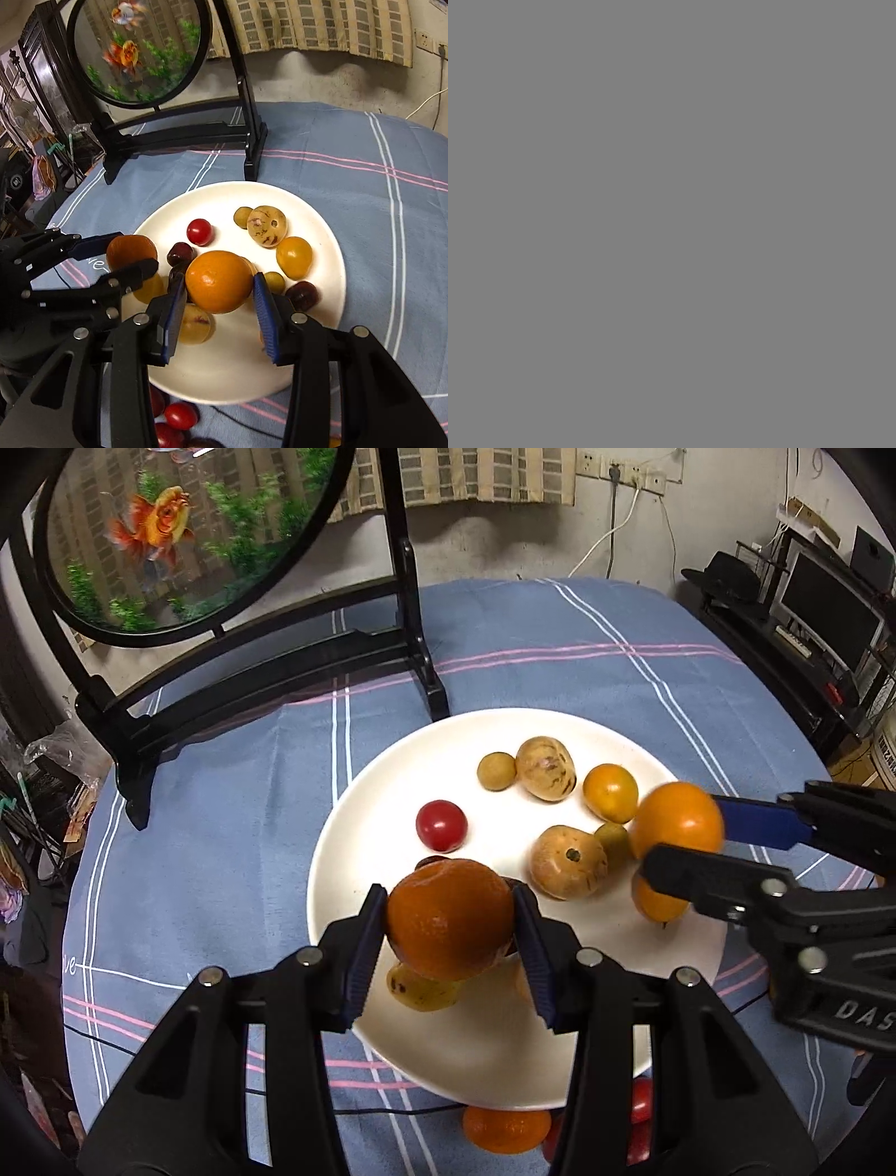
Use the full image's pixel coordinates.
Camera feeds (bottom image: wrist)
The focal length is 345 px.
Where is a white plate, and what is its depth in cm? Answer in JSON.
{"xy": [348, 852], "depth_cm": 20.3}
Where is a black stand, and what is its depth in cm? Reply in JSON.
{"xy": [268, 671], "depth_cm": 27.9}
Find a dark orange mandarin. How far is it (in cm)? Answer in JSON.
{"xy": [450, 916], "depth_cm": 9.7}
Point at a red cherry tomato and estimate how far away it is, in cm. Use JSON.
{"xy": [441, 825], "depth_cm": 20.1}
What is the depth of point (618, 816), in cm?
20.2
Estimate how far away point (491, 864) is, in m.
0.21
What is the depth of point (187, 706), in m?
0.27
